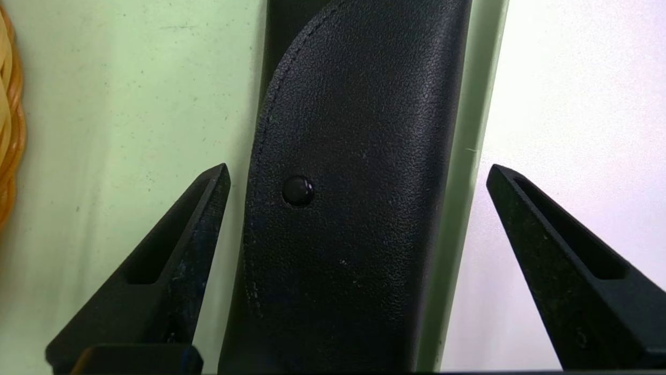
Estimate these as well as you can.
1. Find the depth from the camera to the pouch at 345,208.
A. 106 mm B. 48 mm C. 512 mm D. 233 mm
A
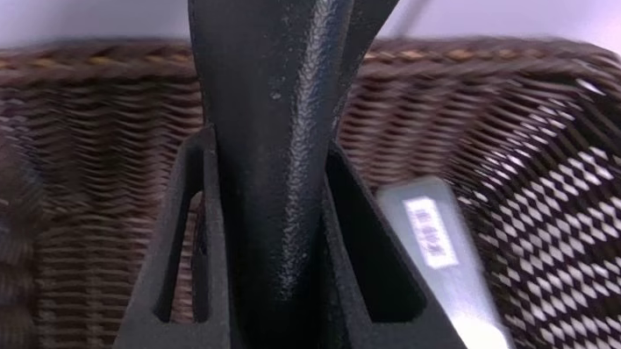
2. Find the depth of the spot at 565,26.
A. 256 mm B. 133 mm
A
